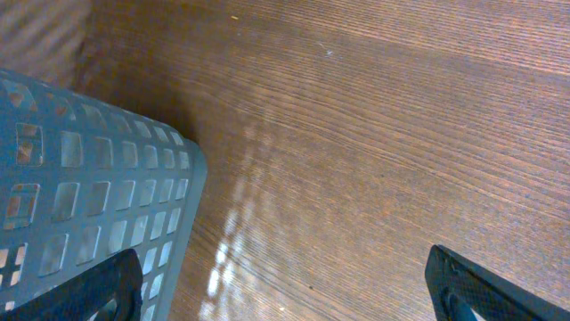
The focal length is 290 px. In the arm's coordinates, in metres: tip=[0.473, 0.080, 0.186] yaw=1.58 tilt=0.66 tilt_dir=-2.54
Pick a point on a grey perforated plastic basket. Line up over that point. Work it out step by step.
Grey perforated plastic basket: at (103, 169)
Where the gripper would land: (365, 212)
Gap right in the picture ≈ -0.157 m
Gap up in the picture ≈ 0.034 m
Picture right, in the arm's axes = (cos(yaw), sin(yaw)) = (cos(1.58), sin(1.58)) = (-0.009, 1.000)
Picture up, in the arm's axes = (-sin(yaw), cos(yaw)) = (-1.000, -0.009)
Move = gap right × picture right + gap up × picture up = -0.157 × (-0.009, 1.000) + 0.034 × (-1.000, -0.009) = (-0.033, -0.157) m
Target = tip + move = (0.473, 0.080) + (-0.033, -0.157) = (0.440, -0.077) m
Length of the move = √((-0.033)² + (-0.157)²) = 0.160 m
Lined up before the move (within 0.02 m)? 0.160 ≥ 0.02, so no
